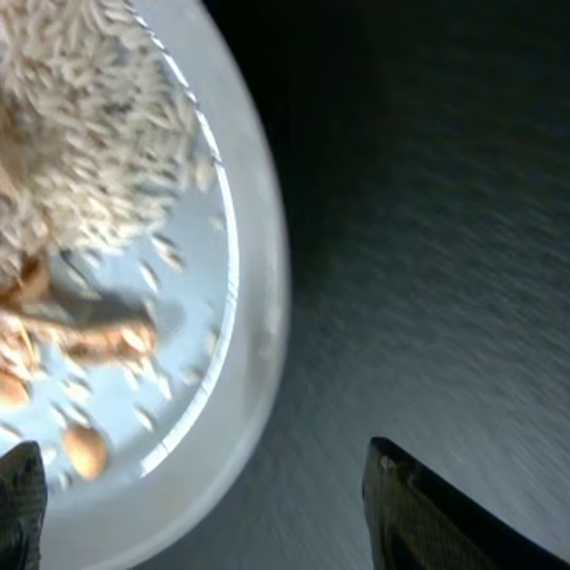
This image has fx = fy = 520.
Side offset from my fingertips to the plate located at [181, 410]? Tell me briefly. -> Looks like 0.7 centimeters to the left.
By how much should the gripper move forward to bring its tips level with the plate located at [181, 410]? Tell me briefly. -> The plate located at [181, 410]: 3.9 centimeters.
